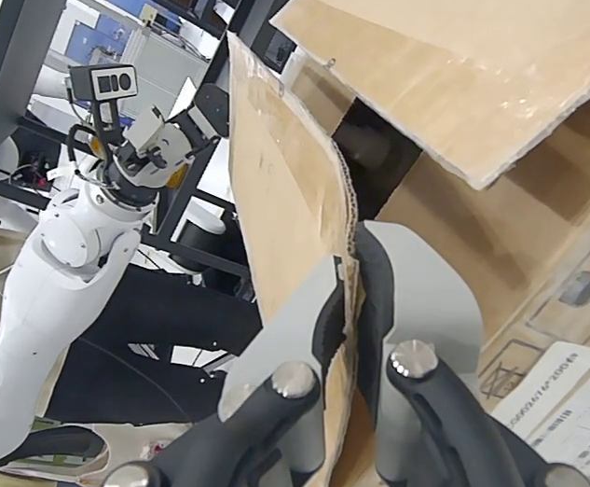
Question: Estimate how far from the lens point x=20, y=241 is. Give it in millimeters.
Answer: ~991 mm

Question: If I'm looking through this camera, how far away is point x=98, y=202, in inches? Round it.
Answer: ~21 in

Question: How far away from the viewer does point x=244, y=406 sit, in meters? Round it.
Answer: ~0.08 m

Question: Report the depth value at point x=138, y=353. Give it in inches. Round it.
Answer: ~41 in

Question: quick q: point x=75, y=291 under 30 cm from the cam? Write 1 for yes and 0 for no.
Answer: 0

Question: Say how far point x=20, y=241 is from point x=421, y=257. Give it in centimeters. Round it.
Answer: ~107 cm

